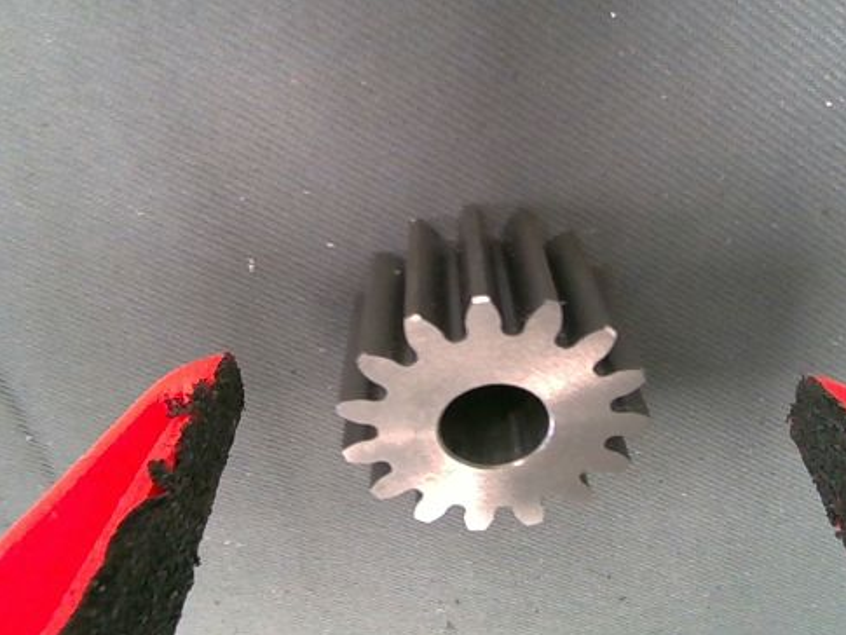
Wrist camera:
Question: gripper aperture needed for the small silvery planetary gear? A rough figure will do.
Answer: Around 38 mm.

